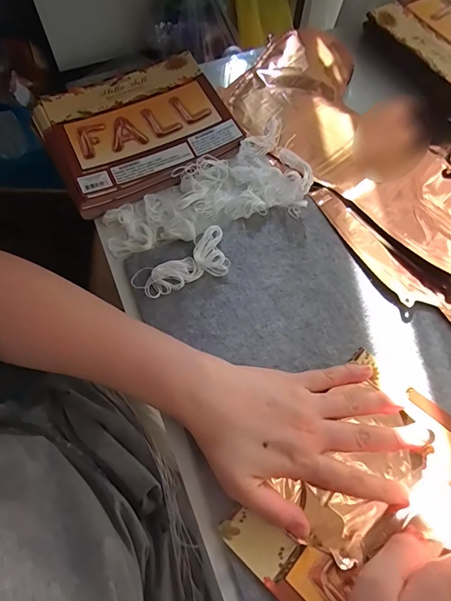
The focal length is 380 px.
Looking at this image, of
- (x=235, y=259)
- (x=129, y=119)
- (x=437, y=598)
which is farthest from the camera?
(x=129, y=119)

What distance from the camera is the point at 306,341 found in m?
0.353

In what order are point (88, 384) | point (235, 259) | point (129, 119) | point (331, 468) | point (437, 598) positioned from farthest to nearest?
1. point (88, 384)
2. point (129, 119)
3. point (235, 259)
4. point (331, 468)
5. point (437, 598)

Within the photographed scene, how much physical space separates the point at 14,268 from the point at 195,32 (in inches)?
34.25

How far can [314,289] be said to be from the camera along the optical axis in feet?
1.225

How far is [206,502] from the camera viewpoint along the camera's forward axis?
308 millimetres

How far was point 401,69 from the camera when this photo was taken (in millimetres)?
496

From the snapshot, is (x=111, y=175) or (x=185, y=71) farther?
(x=185, y=71)

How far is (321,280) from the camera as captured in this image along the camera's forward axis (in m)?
0.378

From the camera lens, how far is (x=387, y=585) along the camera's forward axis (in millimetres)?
244

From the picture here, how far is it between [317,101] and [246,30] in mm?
654

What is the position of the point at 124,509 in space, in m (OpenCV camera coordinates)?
(-0.120, 0.246, 0.453)

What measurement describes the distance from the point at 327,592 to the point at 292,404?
129 mm

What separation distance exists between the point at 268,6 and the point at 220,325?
109.9cm

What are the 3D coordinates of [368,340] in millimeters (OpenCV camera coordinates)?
(130, 36, 355)

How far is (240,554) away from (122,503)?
22.3cm

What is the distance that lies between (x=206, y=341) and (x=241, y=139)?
0.241 metres

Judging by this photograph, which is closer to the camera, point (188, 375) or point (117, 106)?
point (188, 375)

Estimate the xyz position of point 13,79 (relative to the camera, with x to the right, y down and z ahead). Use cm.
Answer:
(-51.4, -53.6, 89.2)

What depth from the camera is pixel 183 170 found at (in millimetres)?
416

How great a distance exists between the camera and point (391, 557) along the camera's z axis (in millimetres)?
261

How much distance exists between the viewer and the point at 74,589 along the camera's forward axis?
0.336 meters

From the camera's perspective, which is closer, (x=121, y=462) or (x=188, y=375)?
(x=188, y=375)
